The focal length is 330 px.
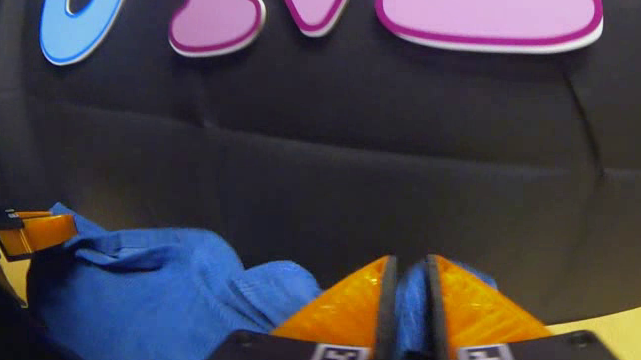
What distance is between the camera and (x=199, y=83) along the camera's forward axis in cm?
25.1

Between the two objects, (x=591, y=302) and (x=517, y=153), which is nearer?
(x=517, y=153)

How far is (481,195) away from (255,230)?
0.654 ft

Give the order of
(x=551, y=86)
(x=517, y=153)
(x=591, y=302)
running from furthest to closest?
1. (x=591, y=302)
2. (x=517, y=153)
3. (x=551, y=86)

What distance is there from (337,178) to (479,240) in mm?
117

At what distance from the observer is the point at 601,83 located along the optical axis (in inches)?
5.14

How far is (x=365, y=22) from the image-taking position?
6.90 inches

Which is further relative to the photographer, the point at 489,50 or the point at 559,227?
the point at 559,227

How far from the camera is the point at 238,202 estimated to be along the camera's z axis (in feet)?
0.944

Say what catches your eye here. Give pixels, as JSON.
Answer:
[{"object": "garment", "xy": [153, 311]}]

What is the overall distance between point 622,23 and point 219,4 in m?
0.295

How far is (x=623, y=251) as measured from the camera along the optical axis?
0.172 m

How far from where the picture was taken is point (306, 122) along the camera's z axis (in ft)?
0.730

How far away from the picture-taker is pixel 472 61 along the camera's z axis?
15.9cm

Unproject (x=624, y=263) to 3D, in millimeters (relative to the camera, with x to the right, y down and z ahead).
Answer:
(243, 103, 176)

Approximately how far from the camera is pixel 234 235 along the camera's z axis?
1.025 feet

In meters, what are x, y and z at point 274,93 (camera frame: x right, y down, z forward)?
(-0.035, -0.068, 0.223)

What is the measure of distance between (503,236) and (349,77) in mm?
169
